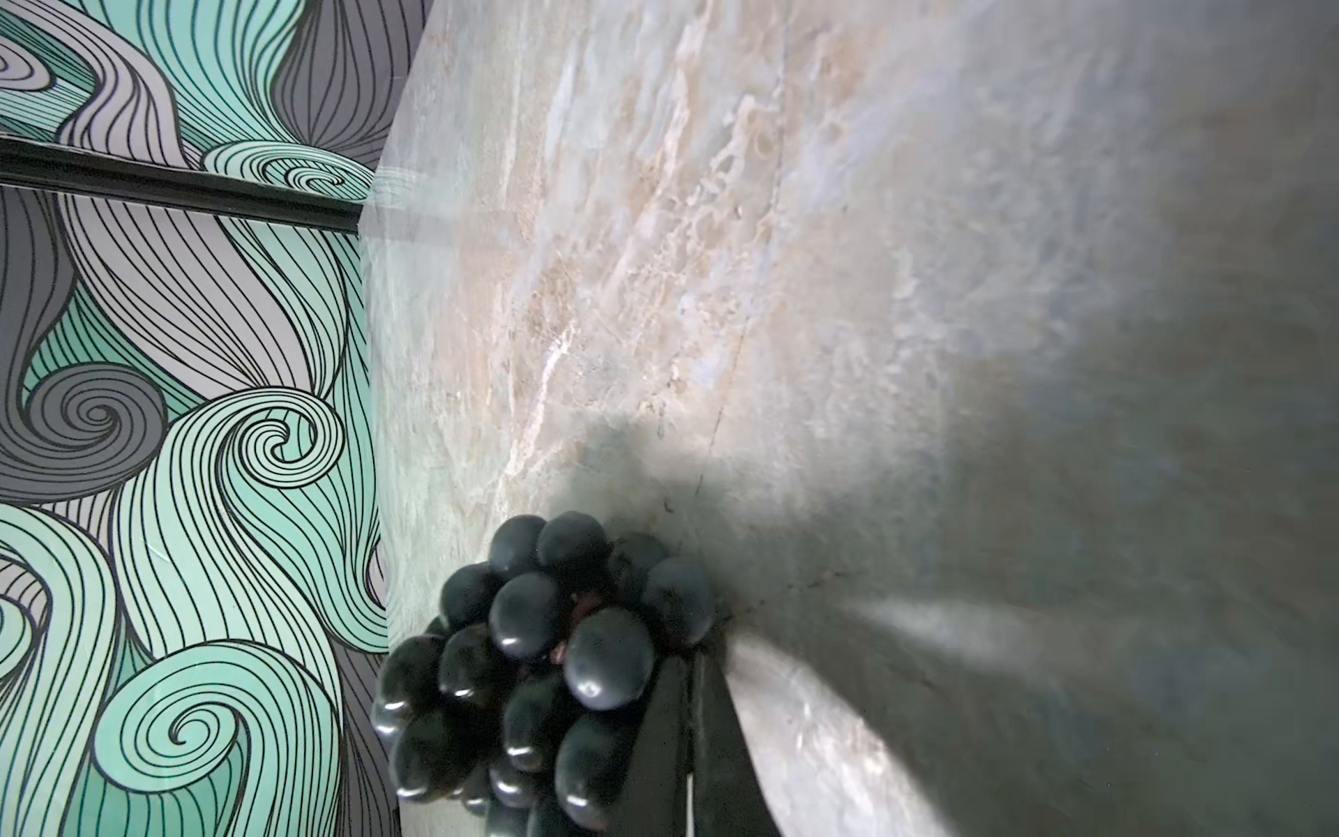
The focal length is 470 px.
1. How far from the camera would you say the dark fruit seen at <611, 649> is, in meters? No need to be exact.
0.09 m
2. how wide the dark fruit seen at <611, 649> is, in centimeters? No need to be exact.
2 cm
